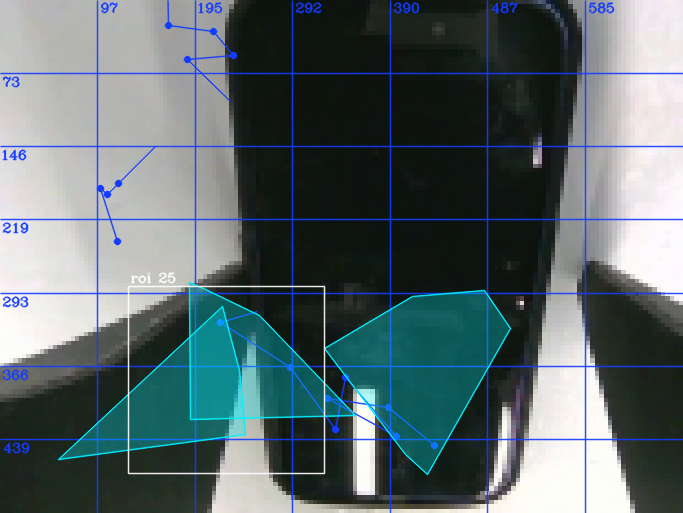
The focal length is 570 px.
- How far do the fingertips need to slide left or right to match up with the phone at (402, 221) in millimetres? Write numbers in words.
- left by three millimetres
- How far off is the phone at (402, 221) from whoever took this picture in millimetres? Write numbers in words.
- one hundred thirty-eight millimetres
